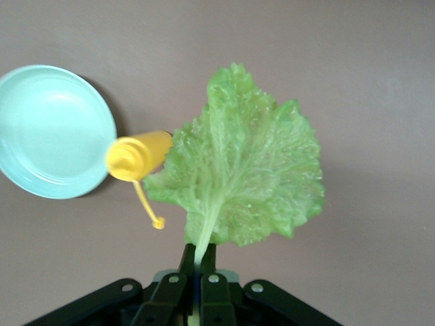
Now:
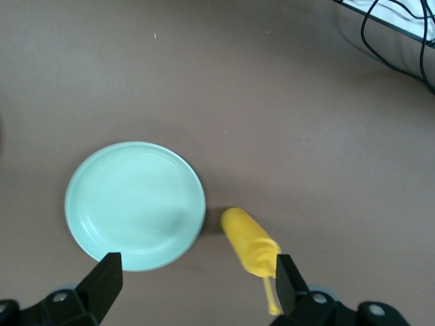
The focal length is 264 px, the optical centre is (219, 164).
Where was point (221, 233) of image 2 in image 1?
hidden
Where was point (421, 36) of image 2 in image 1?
out of view
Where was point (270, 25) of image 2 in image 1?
out of view
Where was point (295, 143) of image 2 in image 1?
[216, 46]
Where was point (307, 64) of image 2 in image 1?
out of view
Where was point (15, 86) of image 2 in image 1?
out of view
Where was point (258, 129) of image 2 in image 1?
[168, 35]
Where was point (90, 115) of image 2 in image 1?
out of view
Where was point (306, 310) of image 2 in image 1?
on the gripper
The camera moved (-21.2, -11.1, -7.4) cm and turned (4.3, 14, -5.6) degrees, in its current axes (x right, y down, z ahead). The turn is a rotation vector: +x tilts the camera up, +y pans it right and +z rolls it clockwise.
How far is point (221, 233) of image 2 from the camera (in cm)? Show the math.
In image 1: hidden, so can't triangulate
Depth by eye ≈ 45.1 cm
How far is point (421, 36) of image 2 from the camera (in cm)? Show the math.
In image 1: out of view, so can't triangulate
Depth by eye ≈ 46.7 cm
